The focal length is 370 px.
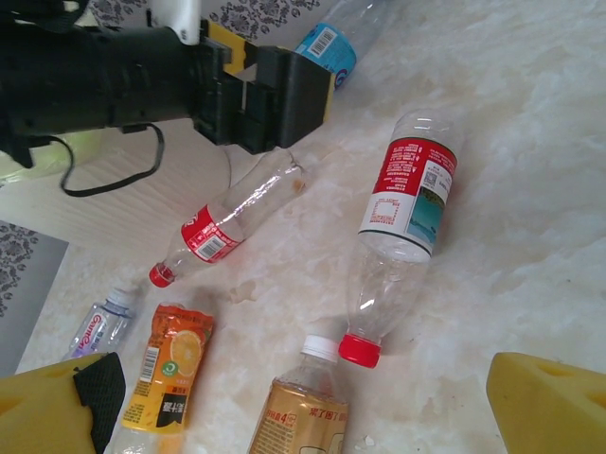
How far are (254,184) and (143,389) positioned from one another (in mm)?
244

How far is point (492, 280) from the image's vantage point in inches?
11.56

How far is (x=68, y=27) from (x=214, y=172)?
1.092 ft

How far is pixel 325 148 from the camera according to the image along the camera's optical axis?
46.2cm

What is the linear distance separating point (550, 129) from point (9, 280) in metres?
0.91

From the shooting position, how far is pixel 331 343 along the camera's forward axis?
304 millimetres

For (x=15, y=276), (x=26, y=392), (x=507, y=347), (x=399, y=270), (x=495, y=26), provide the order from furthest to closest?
1. (x=15, y=276)
2. (x=495, y=26)
3. (x=399, y=270)
4. (x=507, y=347)
5. (x=26, y=392)

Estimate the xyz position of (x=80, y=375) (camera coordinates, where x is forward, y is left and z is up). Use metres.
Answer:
(0.078, 0.047, -0.031)

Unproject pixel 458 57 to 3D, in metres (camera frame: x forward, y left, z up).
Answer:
(0.408, -0.172, 0.192)

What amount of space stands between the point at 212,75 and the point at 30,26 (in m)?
0.09

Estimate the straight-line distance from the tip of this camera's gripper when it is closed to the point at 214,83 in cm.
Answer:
18.9

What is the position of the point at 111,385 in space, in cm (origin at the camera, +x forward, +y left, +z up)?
(8.9, 4.6, -3.7)

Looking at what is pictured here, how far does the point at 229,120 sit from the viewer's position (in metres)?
0.24

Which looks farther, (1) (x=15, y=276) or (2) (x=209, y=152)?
(1) (x=15, y=276)

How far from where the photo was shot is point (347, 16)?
46.8 cm

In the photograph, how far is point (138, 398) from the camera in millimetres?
367

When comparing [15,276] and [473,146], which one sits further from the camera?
[15,276]

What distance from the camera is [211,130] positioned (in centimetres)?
24.1

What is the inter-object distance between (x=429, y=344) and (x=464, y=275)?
0.209 feet

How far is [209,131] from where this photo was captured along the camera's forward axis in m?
0.24

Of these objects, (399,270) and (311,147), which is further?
(311,147)

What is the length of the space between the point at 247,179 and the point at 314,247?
11.4 centimetres

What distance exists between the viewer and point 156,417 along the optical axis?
359 mm

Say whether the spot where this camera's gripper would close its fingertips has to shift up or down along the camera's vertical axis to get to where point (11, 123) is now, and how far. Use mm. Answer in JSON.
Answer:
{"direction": "up", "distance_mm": 88}

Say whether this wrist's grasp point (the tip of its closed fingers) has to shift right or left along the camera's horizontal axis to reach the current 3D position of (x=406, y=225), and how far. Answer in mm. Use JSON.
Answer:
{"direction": "right", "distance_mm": 80}

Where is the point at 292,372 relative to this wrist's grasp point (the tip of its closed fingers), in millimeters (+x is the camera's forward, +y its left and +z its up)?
(210, 10, -80)

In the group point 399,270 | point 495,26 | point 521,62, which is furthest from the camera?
point 495,26
